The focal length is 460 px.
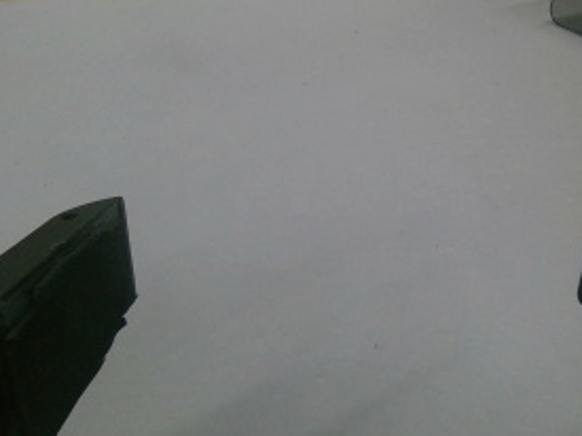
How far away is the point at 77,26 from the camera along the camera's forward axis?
30.7 centimetres

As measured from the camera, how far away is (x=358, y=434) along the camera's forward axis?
123 mm

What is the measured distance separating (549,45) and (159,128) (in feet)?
1.00

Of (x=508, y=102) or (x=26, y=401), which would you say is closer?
(x=26, y=401)

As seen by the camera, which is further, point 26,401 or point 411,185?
point 411,185

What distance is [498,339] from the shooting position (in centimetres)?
14.7

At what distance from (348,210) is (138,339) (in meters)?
0.09

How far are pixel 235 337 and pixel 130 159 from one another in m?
0.10

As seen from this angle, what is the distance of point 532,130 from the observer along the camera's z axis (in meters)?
0.25

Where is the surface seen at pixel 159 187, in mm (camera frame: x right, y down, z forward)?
(-54, -13, 191)

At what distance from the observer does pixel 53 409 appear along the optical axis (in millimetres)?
67

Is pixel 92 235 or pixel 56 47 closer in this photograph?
pixel 92 235

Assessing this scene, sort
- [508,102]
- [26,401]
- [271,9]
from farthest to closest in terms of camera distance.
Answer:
[271,9]
[508,102]
[26,401]

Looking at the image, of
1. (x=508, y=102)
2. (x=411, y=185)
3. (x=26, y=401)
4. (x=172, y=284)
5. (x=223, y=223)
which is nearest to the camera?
(x=26, y=401)

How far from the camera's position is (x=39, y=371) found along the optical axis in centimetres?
6.4

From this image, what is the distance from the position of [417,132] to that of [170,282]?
5.89 inches

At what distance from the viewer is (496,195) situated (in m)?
0.20

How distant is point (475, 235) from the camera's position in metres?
0.18

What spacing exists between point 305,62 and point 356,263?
169 mm

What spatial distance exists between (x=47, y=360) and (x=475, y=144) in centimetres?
21.8

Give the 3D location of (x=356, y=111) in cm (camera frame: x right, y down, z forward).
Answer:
(3.6, -5.8, 24.8)

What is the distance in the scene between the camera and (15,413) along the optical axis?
60 millimetres

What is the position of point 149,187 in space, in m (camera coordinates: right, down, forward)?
(-0.058, -0.013, 0.190)
